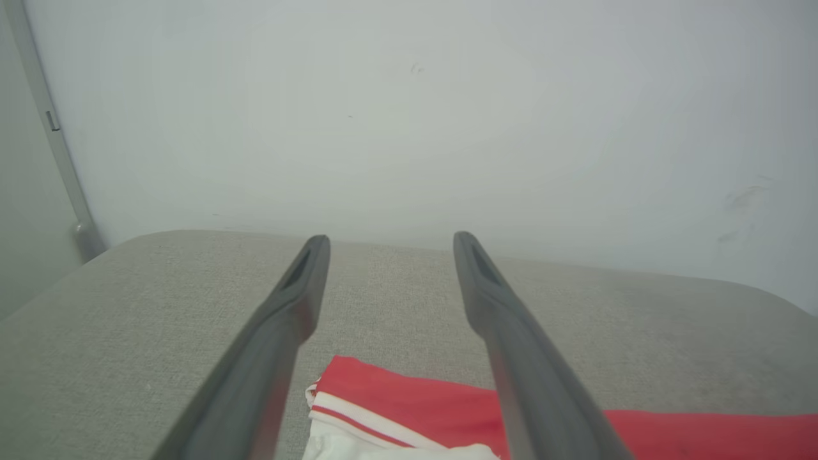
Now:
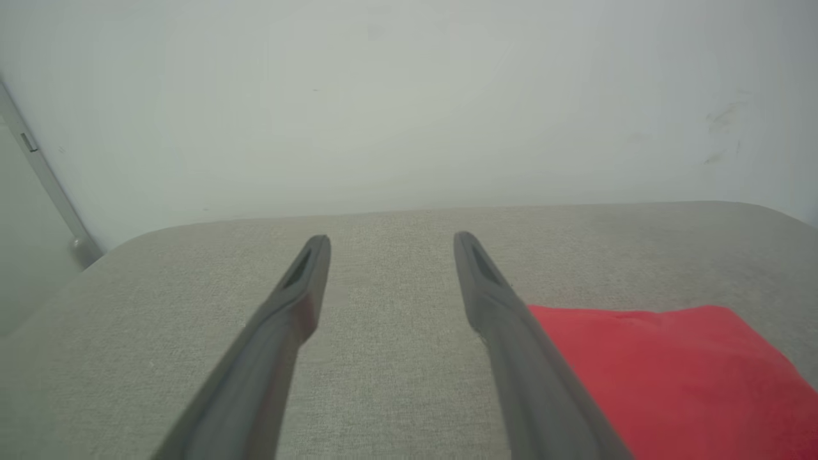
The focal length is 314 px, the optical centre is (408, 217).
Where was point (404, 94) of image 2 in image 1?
[435, 135]
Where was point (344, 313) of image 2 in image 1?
[356, 357]
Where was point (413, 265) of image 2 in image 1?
[429, 313]
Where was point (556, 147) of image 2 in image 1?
[574, 206]
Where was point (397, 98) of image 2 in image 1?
[427, 137]
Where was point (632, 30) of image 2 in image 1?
[663, 107]
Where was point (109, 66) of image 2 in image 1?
[151, 63]
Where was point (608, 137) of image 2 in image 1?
[627, 204]
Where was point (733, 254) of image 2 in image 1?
[749, 345]
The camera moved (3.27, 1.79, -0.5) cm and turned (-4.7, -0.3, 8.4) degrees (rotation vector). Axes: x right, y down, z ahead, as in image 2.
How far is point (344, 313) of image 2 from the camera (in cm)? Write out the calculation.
Match in image 1: (356, 357)
Lens distortion: small
With the camera's turn undone = (356, 357) rotated by (4.7, 0.3, -8.4) degrees = (378, 333)
Disparity in x = 378 − 344 = 34 px
Pixels from centre = 378 − 408 = -30 px
Depth = (focal length × move right − pixels from centre × move ahead) ÷ disparity = (314 × 3.27 − (-30) × (-0.5)) ÷ 34 = (1026.78 − 15) ÷ 34 = 1011.78 ÷ 34 = 29.8 cm
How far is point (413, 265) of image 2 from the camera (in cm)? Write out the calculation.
Match in image 1: (429, 313)
Lens distortion: small
With the camera's turn undone = (429, 313) rotated by (4.7, 0.3, -8.4) degrees = (442, 281)
Disparity in x = 442 − 413 = 29 px
Pixels from centre = 442 − 408 = 34 px
Depth = (focal length × move right − pixels from centre × move ahead) ÷ disparity = (314 × 3.27 − 34 × (-0.5)) ÷ 29 = (1026.78 − (-17)) ÷ 29 = 1043.78 ÷ 29 = 36.0 cm
